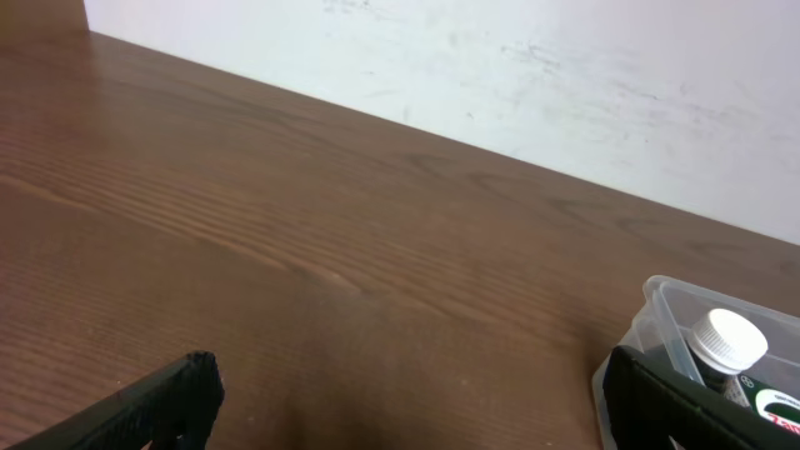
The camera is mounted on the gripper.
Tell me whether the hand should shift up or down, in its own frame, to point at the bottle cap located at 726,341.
down
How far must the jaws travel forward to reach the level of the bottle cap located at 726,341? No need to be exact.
~0.09 meters
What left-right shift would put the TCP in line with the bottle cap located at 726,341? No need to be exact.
right: 0.17 meters
